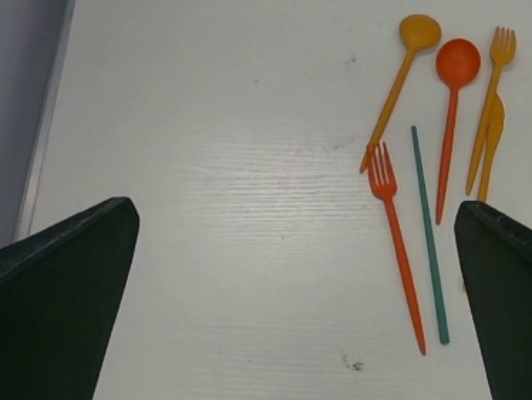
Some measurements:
Q1. Which side edge of the image, left or right, would the teal stick @ 421,177 reach first if pushed sideways along the shortest route out?
[a] right
[b] left
A1. [a] right

Q2. Which answer, left or right, is the mistaken side of the gripper where the teal stick @ 421,177 sits in the camera view?
[a] right
[b] left
A2. [b] left

Q3. In a right-to-left scan of the image, is the orange fork @ 383,181 met before or after the midpoint?
[a] after
[b] before
A3. [b] before

